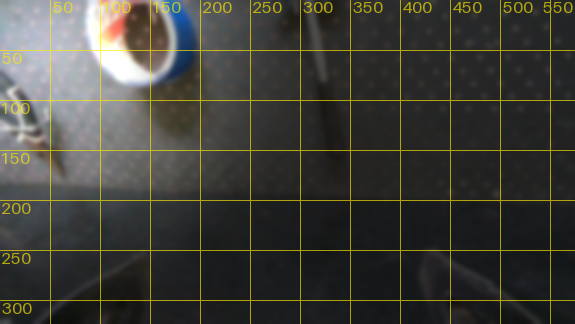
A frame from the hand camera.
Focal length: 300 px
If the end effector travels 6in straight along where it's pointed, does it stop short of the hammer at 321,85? Yes.
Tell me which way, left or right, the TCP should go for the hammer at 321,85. right
